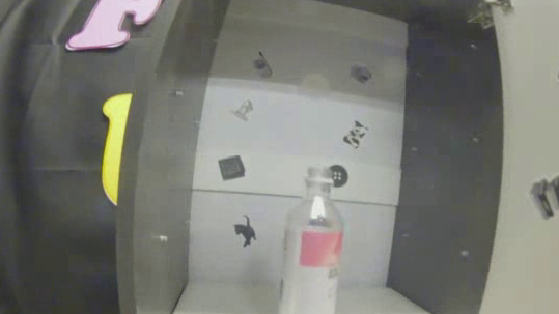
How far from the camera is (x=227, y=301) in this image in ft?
1.370

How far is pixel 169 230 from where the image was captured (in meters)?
0.358

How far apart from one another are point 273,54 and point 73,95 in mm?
502

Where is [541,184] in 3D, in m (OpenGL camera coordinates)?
(0.255, -0.013, -0.252)

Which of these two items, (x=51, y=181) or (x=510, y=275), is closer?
(x=510, y=275)

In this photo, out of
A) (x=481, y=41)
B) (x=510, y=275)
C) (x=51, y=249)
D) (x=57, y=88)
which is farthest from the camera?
(x=57, y=88)

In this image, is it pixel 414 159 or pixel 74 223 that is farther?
pixel 74 223

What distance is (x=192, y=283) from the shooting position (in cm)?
49.3

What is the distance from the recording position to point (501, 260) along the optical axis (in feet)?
0.932

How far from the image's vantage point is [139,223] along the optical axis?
242 mm

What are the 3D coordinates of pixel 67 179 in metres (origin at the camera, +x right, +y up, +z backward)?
(-0.484, -0.025, -0.651)

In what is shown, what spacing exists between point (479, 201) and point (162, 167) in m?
0.365

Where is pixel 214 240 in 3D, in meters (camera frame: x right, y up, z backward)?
(-0.111, -0.153, -0.525)

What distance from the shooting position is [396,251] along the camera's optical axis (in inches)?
21.17

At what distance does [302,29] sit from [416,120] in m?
0.295

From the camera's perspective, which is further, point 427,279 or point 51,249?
point 51,249

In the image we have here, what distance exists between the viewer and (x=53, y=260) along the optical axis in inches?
23.73

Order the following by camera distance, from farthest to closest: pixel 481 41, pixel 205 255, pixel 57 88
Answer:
pixel 57 88
pixel 205 255
pixel 481 41

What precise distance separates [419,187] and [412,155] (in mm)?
74

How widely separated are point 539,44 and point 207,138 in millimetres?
502

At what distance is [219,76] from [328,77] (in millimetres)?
196

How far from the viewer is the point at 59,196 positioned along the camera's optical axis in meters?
0.638

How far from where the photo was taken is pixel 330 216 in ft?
1.024
